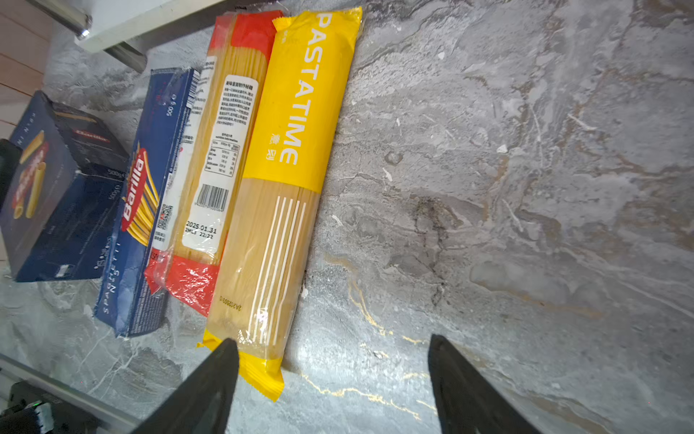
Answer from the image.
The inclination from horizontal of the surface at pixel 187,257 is 17 deg.
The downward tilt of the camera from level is 71 deg.
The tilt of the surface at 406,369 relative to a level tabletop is 0 deg.
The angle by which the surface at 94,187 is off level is 83 deg.
